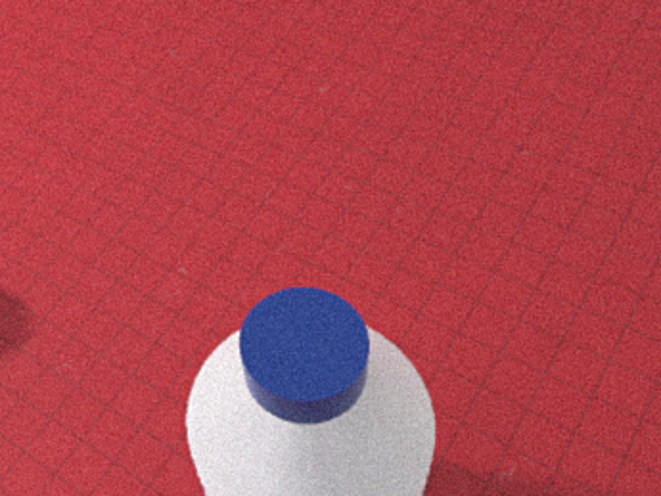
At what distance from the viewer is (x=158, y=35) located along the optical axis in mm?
470

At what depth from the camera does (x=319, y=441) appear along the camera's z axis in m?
0.20

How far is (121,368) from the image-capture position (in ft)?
1.14

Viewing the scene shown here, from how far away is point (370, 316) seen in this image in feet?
1.19

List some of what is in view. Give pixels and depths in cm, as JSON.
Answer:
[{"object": "bottle", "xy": [311, 443], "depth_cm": 20.3}]

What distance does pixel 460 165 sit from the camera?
1.349 feet

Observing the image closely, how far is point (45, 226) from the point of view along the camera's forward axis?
0.39 metres
